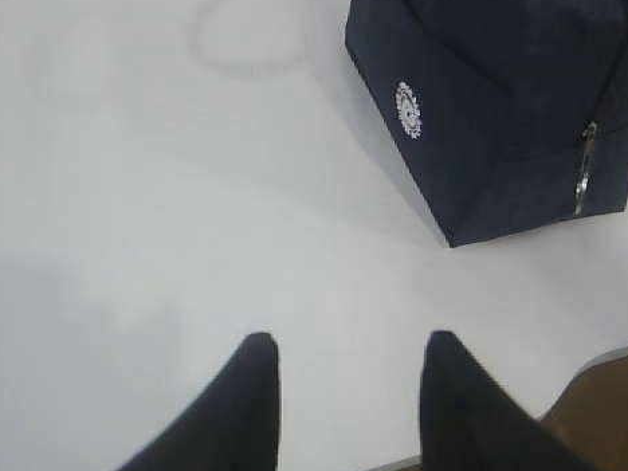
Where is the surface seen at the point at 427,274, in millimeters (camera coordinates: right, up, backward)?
(68, -23, -397)

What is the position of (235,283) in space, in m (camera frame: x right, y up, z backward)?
(-0.046, -0.029, -0.395)

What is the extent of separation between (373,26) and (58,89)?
0.781 feet

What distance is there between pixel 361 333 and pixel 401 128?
0.442 feet

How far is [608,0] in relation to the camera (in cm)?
28.1

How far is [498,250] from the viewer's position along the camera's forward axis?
40.5 centimetres

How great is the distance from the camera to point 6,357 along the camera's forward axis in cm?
37.3

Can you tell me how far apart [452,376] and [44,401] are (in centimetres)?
31.2

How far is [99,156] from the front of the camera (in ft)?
1.484

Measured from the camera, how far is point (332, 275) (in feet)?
1.305

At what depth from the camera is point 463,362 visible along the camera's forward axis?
0.342 ft

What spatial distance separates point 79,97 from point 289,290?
22.4 cm

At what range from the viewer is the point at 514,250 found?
0.405 m

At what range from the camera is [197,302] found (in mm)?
389

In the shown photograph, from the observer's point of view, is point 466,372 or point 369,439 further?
point 369,439

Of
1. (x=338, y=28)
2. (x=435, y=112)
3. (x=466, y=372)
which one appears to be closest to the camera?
(x=466, y=372)

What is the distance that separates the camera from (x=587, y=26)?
0.924 ft

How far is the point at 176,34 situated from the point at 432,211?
0.258 meters

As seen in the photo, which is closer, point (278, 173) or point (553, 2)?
point (553, 2)

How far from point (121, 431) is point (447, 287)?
0.640 feet

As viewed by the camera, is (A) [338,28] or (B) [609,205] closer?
(B) [609,205]

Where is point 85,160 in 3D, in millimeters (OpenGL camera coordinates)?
(-154, 51, -451)

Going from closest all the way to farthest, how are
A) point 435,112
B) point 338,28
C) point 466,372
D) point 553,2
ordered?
point 466,372 < point 553,2 < point 435,112 < point 338,28
